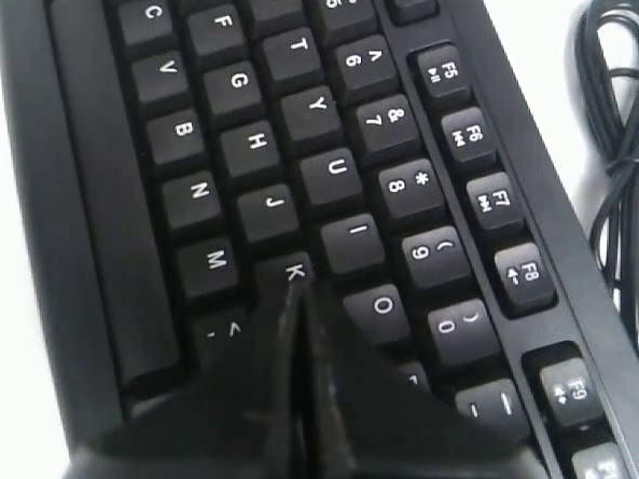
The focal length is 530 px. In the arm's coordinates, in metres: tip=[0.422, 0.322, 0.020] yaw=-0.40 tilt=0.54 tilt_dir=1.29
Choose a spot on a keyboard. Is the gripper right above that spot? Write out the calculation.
Keyboard: at (233, 128)
Going straight down, the gripper lands at: (301, 343)
Gap right in the image ≈ -0.020 m
Gap up in the image ≈ 0.057 m
Image right, in the arm's axes = (cos(yaw), sin(yaw)) = (cos(-0.40), sin(-0.40)) = (0.921, -0.389)
Image up, in the arm's axes = (-sin(yaw), cos(yaw)) = (0.389, 0.921)
Move = gap right × image right + gap up × image up = -0.020 × (0.921, -0.389) + 0.057 × (0.389, 0.921) = (0.004, 0.060) m
New position = tip + move = (0.422, 0.322) + (0.004, 0.060) = (0.426, 0.382) m
Length of the move = √(0.004² + 0.060²) = 0.060 m
Lined up (within 0.02 m)? 0.060 ≥ 0.02, so no
